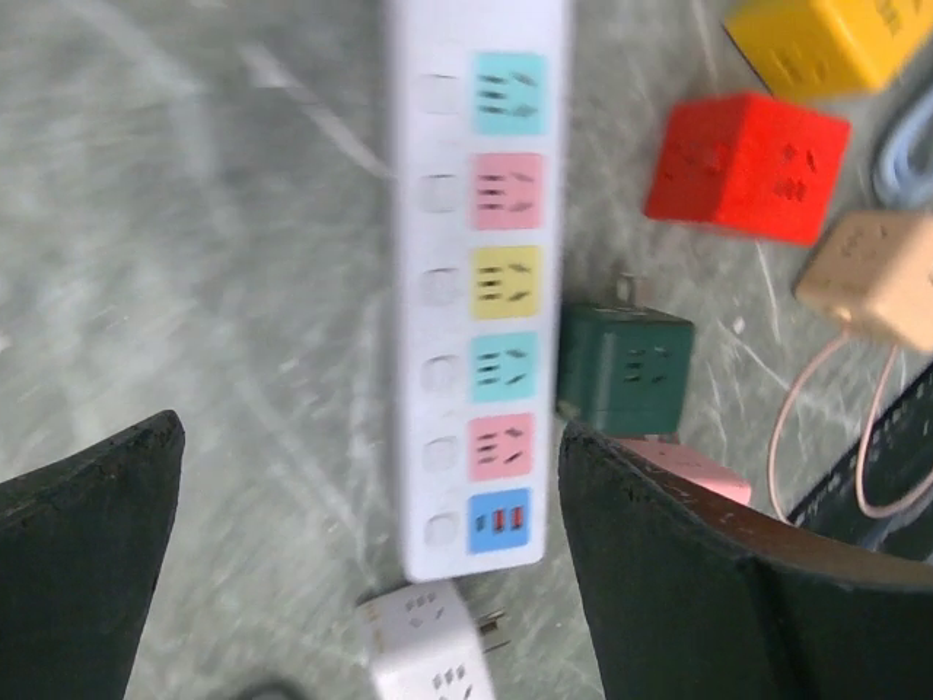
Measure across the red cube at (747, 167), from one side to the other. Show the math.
Physical size ~ 5.7 cm
Edge pixels: (731, 228), (767, 97)
Apparent size = sqrt((767 - 731)**2 + (228 - 97)**2) = 136 px
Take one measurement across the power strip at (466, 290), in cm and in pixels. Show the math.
Physical size ~ 7.9 cm
Edge pixels: (397, 290), (559, 290)
Apparent size = 559 - 397 = 162 px
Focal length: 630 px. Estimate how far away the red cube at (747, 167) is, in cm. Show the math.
Depth = focal length * physical size / apparent size = 630 * 5.7 / 136 = 26.4 cm
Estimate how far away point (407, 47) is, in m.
0.263
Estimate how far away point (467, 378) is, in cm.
30.7
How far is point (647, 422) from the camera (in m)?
0.304
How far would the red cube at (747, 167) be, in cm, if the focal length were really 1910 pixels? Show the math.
Depth = focal length * physical size / apparent size = 1910 * 5.7 / 136 = 80.1 cm
